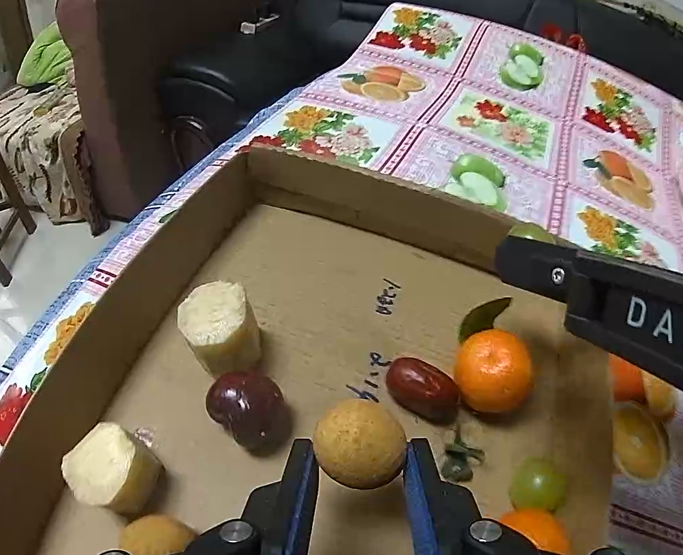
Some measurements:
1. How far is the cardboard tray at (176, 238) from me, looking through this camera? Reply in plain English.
The camera sees the cardboard tray at (176, 238) at a depth of 195 mm.
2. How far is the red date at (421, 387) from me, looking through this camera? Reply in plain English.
The camera sees the red date at (421, 387) at a depth of 155 mm.
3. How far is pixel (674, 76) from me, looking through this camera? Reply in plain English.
The camera sees pixel (674, 76) at a depth of 953 mm.
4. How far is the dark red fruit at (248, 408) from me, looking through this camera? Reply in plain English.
The camera sees the dark red fruit at (248, 408) at a depth of 141 mm.
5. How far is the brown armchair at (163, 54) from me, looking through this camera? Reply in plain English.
The camera sees the brown armchair at (163, 54) at a depth of 1080 mm.
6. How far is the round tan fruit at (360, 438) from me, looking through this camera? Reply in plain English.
The camera sees the round tan fruit at (360, 438) at a depth of 105 mm.
